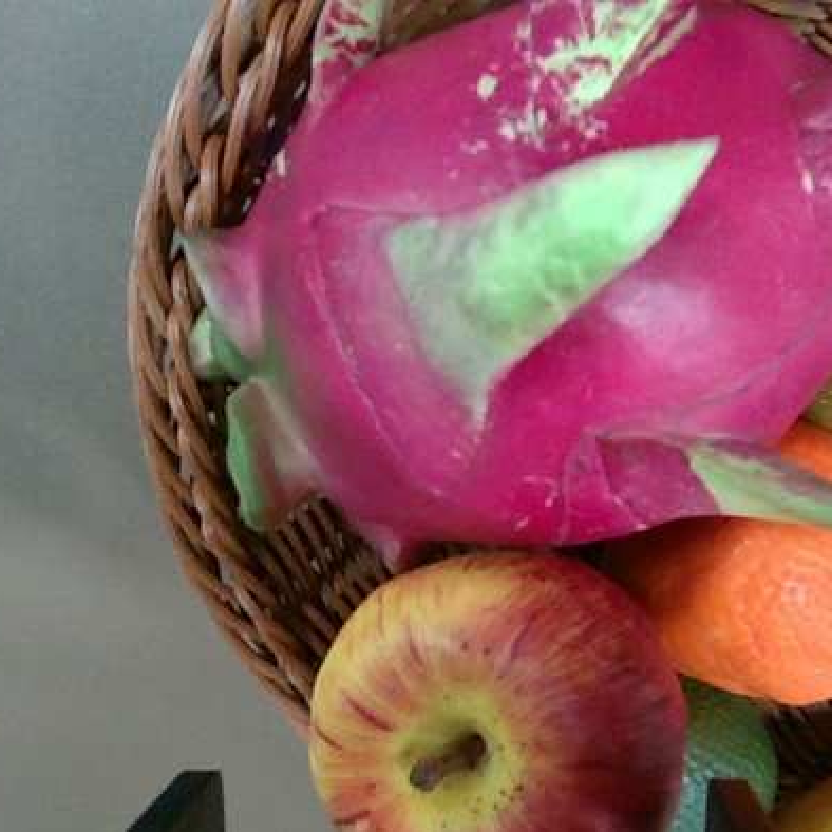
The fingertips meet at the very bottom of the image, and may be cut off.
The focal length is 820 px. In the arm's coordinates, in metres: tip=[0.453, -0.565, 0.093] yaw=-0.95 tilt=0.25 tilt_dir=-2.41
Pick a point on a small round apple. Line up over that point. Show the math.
Small round apple: at (497, 738)
Going straight down, the gripper lands at: (466, 825)
Error right in the picture ≈ 0.007 m
Error up in the picture ≈ 0.031 m
Picture right, in the arm's axes = (cos(yaw), sin(yaw)) = (cos(-0.95), sin(-0.95)) = (0.582, -0.813)
Picture up, in the arm's axes = (-sin(yaw), cos(yaw)) = (0.813, 0.582)
Move = error right × picture right + error up × picture up = 0.007 × (0.582, -0.813) + 0.031 × (0.813, 0.582) = (0.029, 0.012) m
New position = tip + move = (0.453, -0.565) + (0.029, 0.012) = (0.482, -0.553) m
Distance to move = √(0.029² + 0.012²) = 0.031 m
Lined up before the move (within 0.02 m)? 0.031 ≥ 0.02, so no
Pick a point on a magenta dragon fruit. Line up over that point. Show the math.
Magenta dragon fruit: at (554, 317)
Going straight down, the gripper lands at: (466, 825)
Error right in the picture ≈ 0.016 m
Error up in the picture ≈ 0.103 m
Picture right, in the arm's axes = (cos(yaw), sin(yaw)) = (cos(-0.95), sin(-0.95)) = (0.582, -0.813)
Picture up, in the arm's axes = (-sin(yaw), cos(yaw)) = (0.813, 0.582)
Move = error right × picture right + error up × picture up = 0.016 × (0.582, -0.813) + 0.103 × (0.813, 0.582) = (0.093, 0.047) m
New position = tip + move = (0.453, -0.565) + (0.093, 0.047) = (0.546, -0.518) m
Distance to move = √(0.093² + 0.047²) = 0.104 m
Lined up before the move (within 0.02 m)? 0.104 ≥ 0.02, so no
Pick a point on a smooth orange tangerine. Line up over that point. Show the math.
Smooth orange tangerine: at (780, 602)
Going straight down, the gripper lands at: (466, 825)
Error right in the picture ≈ 0.067 m
Error up in the picture ≈ 0.038 m
Picture right, in the arm's axes = (cos(yaw), sin(yaw)) = (cos(-0.95), sin(-0.95)) = (0.582, -0.813)
Picture up, in the arm's axes = (-sin(yaw), cos(yaw)) = (0.813, 0.582)
Move = error right × picture right + error up × picture up = 0.067 × (0.582, -0.813) + 0.038 × (0.813, 0.582) = (0.070, -0.032) m
New position = tip + move = (0.453, -0.565) + (0.070, -0.032) = (0.523, -0.597) m
Distance to move = √(0.070² + (-0.032)²) = 0.077 m
Lined up before the move (within 0.02 m)? 0.077 ≥ 0.02, so no
